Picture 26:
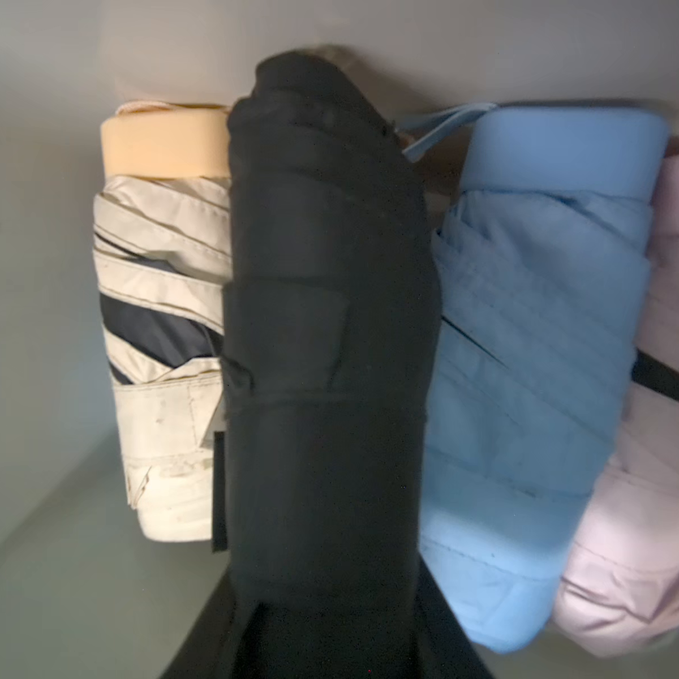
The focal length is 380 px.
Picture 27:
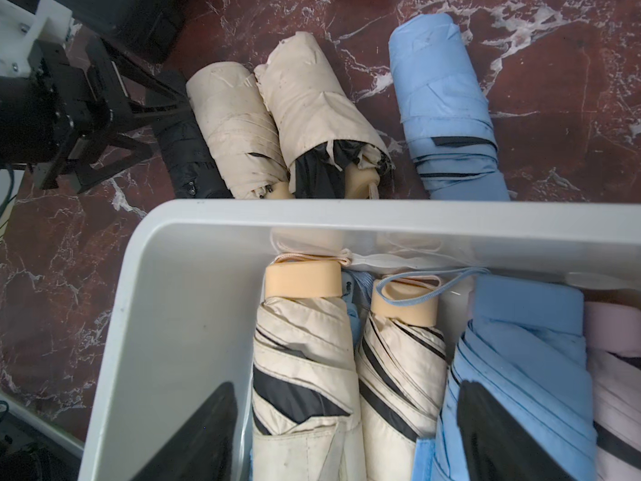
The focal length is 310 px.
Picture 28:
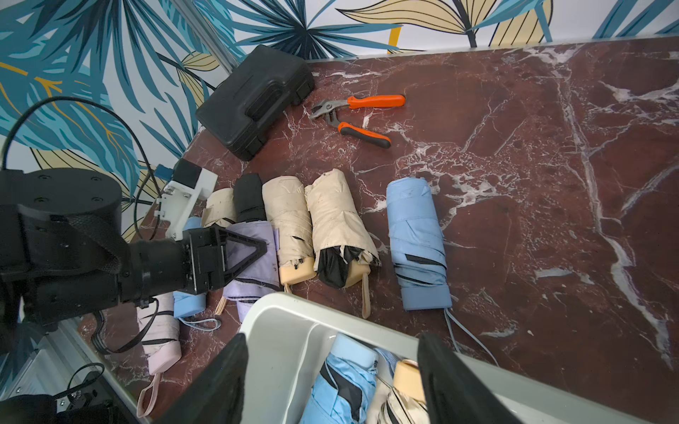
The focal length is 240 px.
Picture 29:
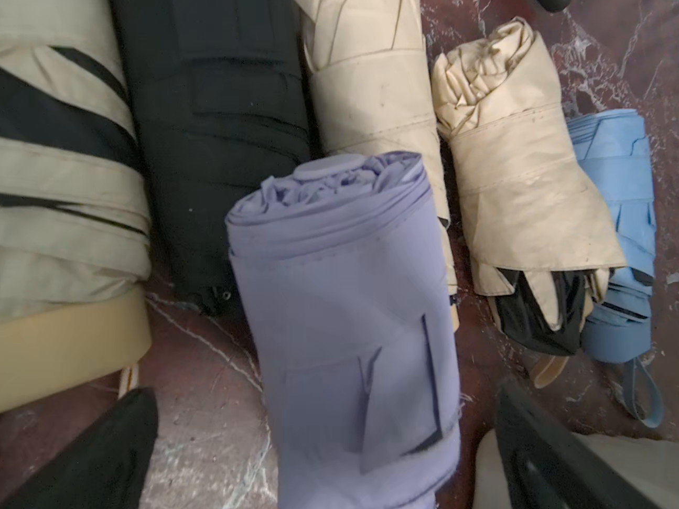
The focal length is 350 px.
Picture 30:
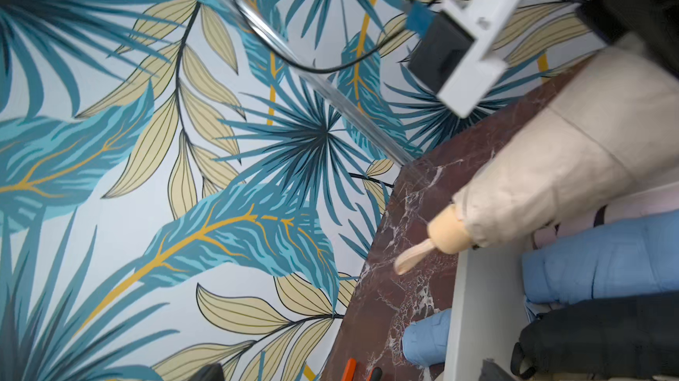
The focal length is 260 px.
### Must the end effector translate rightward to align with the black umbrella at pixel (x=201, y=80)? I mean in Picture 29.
no

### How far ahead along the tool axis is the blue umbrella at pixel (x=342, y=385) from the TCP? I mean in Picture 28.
8.2 centimeters

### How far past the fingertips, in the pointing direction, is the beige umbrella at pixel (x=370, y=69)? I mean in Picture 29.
8.4 centimeters

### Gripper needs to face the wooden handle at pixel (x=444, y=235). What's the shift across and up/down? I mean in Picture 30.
right 6.6 centimeters, then up 0.1 centimeters

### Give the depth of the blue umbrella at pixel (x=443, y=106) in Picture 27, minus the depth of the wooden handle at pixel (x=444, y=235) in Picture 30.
5.0 centimeters

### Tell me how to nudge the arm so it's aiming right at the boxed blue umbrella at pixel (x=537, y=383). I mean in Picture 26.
right 6.1 centimeters, then up 2.7 centimeters

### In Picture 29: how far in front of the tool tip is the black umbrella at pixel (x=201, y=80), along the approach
5.8 centimeters

